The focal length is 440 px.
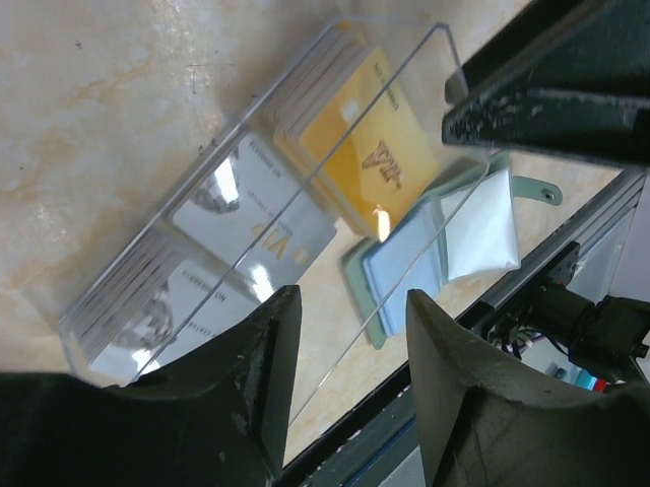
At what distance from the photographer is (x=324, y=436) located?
1.217 ft

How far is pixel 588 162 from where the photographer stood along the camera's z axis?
0.534 ft

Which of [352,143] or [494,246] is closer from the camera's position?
[352,143]

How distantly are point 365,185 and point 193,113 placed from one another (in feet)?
0.27

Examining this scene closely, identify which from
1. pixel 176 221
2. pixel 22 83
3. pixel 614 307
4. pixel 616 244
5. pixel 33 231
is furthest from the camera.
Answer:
pixel 616 244

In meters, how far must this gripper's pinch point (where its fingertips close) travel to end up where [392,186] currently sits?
0.09

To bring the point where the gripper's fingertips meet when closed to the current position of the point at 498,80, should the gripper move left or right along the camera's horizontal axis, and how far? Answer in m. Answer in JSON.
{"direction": "right", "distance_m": 0.056}

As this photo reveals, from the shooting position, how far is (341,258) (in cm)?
28.6

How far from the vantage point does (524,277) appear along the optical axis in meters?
0.50

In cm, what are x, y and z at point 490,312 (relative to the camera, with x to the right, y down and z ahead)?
(18.5, 7.8, 48.0)

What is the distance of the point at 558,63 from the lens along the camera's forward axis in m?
0.15

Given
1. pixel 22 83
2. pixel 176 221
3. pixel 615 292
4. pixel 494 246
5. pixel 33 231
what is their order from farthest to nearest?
pixel 615 292
pixel 494 246
pixel 176 221
pixel 33 231
pixel 22 83

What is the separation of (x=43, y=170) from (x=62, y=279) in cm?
4.6

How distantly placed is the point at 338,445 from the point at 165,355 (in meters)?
0.26

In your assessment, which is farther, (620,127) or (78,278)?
(78,278)

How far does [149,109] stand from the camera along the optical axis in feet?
0.58

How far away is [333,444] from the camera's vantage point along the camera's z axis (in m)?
0.39

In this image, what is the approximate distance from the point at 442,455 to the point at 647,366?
43.5 centimetres

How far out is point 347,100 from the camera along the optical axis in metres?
0.18

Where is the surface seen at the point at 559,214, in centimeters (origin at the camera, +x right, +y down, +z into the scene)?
(27.2, -3.3, 49.1)

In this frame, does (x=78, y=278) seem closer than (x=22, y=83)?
No

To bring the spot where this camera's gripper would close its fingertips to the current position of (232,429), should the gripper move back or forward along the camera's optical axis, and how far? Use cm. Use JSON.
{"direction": "back", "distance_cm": 8.4}

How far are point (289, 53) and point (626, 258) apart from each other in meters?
0.77

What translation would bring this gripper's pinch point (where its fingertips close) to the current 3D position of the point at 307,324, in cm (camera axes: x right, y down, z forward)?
(-2.0, 3.4, 14.2)

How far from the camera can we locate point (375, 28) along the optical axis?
22.5 cm

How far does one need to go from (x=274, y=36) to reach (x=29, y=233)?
12.7 cm

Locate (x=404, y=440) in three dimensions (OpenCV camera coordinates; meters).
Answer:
(0.086, 0.211, 0.462)
